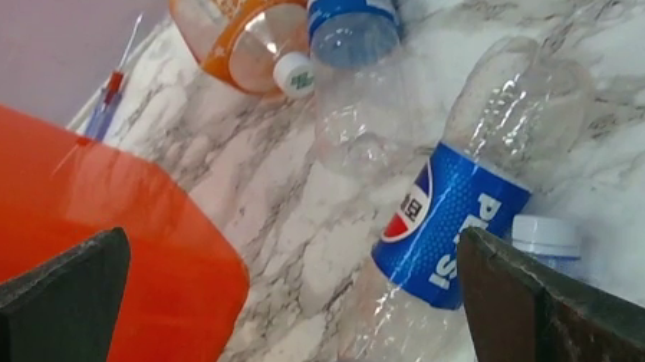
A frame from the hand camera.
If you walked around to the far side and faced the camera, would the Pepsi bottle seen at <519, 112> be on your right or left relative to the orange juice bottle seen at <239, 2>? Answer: Left
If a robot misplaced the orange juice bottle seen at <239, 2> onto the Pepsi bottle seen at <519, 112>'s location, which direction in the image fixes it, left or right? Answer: Left
